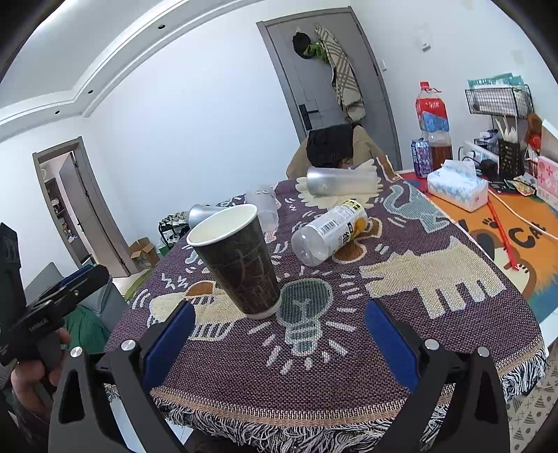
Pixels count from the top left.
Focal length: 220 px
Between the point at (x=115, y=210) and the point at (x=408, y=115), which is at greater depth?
the point at (x=115, y=210)
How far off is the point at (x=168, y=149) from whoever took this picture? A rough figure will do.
1.9 meters
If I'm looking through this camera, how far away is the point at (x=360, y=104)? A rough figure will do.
1.4 meters
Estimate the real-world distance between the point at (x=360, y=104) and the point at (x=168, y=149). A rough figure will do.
1.9 meters
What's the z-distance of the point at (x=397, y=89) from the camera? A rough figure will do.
1.2 meters
